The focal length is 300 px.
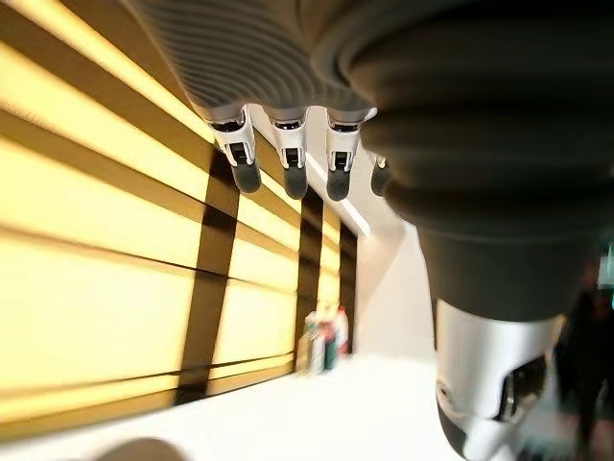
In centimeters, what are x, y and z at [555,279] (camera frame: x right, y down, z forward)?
(5.0, 0.7, 6.2)

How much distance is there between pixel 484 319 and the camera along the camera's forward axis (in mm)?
73

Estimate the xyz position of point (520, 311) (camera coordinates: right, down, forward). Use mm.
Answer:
(47, 14, 68)

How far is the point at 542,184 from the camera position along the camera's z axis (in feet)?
0.175

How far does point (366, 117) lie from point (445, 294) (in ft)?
0.301

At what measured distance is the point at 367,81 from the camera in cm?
6.1

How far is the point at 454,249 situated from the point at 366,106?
0.057m

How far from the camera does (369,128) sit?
0.067 metres

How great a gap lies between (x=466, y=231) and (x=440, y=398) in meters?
0.065

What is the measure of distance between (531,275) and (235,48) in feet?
0.273

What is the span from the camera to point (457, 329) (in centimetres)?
8.0

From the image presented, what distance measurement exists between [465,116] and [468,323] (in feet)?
0.165

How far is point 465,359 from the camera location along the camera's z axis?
0.083 metres

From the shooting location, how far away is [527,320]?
6.9cm

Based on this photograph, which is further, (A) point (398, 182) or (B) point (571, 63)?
(A) point (398, 182)

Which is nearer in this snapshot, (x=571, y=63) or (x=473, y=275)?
(x=571, y=63)

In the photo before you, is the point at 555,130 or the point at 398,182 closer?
the point at 555,130

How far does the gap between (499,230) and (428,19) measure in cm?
3.8

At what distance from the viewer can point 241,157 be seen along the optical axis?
0.153m

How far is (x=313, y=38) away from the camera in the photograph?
6.0 centimetres

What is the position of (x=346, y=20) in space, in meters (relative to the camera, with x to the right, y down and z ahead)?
(0.006, -0.040, 0.053)
